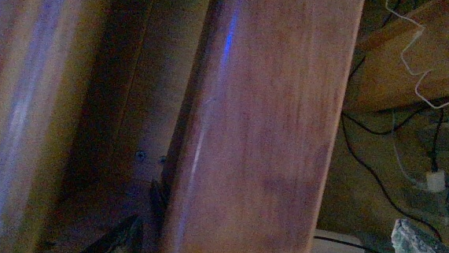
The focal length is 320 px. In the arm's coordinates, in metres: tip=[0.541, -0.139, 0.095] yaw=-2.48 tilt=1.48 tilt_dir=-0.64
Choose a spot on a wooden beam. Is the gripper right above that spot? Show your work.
Wooden beam: pixel (255, 150)
Spot straight below the gripper: (267, 228)
Gap right in the picture ≈ 0.021 m (as if seen from straight overhead; perspective puts the point's pixel left of the landing spot)
Gap up in the picture ≈ 0.012 m
Picture right, in the arm's axes = (cos(yaw), sin(yaw)) = (cos(-2.48), sin(-2.48)) = (-0.789, -0.614)
Picture up, in the arm's axes = (-sin(yaw), cos(yaw)) = (0.614, -0.789)
Move = gap right × picture right + gap up × picture up = 0.021 × (-0.789, -0.614) + 0.012 × (0.614, -0.789) = (-0.009, -0.022) m
Target = tip + move = (0.541, -0.139) + (-0.009, -0.022) = (0.532, -0.161) m
Distance to move = √((-0.009)² + (-0.022)²) = 0.024 m
Lined up (within 0.02 m)? 0.024 ≥ 0.02, so no
